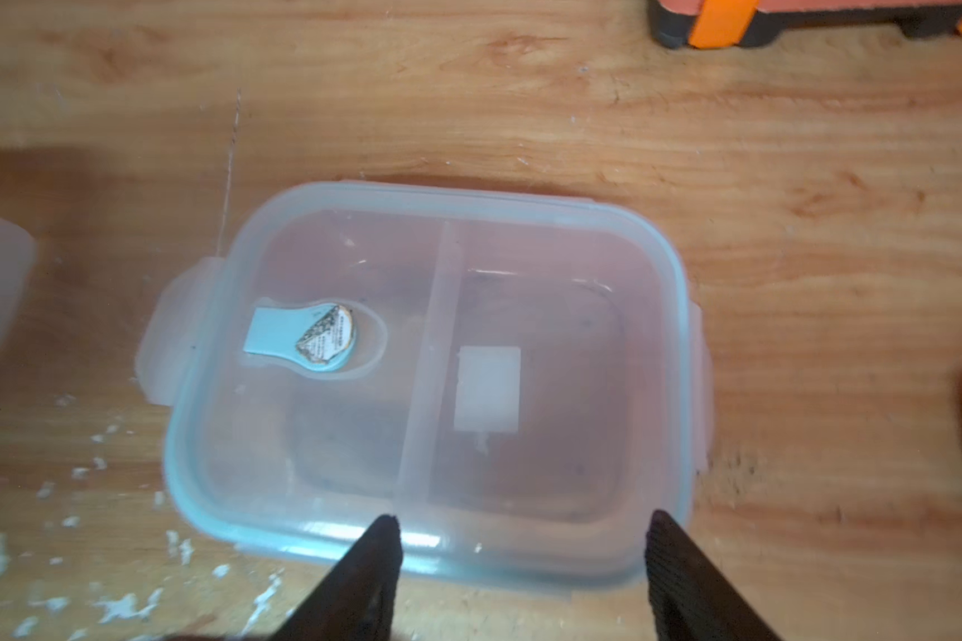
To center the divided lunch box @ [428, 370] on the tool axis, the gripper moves 5.6cm to the left and 3.3cm down.
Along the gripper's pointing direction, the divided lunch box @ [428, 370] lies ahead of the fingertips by 11.8cm.
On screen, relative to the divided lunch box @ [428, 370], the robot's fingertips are lower.
